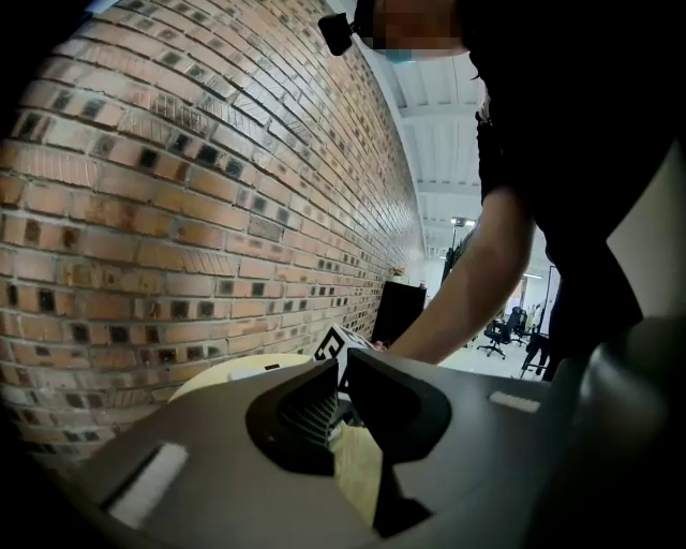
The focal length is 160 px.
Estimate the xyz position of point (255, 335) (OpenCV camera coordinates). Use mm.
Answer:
(-292, 209, 480)

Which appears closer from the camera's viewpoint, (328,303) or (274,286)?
(274,286)

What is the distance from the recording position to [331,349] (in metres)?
0.198

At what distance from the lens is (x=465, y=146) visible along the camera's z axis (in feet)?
4.818

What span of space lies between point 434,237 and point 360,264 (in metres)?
3.575

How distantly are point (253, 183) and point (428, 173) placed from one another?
2876mm

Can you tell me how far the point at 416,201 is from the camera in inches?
95.91

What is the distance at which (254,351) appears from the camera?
48.2 cm

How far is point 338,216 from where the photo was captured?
74.0 cm

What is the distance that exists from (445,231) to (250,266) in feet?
14.091

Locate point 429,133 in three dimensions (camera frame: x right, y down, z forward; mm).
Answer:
(1062, -1724, 1499)

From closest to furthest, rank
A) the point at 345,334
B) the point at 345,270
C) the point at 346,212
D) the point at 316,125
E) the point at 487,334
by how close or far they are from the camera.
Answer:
the point at 345,334
the point at 316,125
the point at 346,212
the point at 345,270
the point at 487,334

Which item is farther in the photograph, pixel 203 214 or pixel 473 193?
pixel 473 193

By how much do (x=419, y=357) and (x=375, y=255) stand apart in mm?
1092

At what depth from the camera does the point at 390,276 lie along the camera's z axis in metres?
1.828

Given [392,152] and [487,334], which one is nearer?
[392,152]

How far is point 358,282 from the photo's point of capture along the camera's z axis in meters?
1.084

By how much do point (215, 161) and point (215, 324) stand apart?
0.416 metres

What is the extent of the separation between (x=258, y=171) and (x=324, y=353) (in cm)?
48.0

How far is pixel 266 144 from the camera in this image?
370 millimetres

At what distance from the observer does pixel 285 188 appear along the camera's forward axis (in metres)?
0.471

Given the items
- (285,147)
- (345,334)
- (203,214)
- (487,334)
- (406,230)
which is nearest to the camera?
(345,334)

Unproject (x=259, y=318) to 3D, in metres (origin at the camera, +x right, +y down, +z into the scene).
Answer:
(-0.274, 0.154, 0.487)
